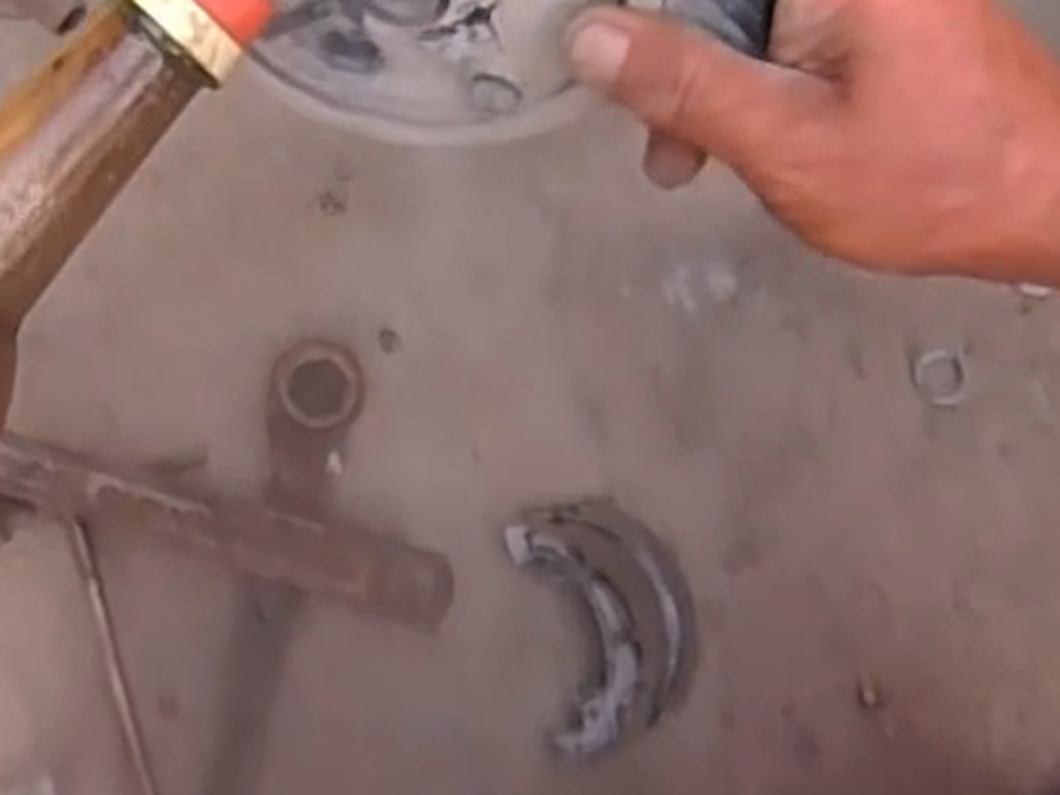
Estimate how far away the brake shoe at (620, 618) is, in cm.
57.3
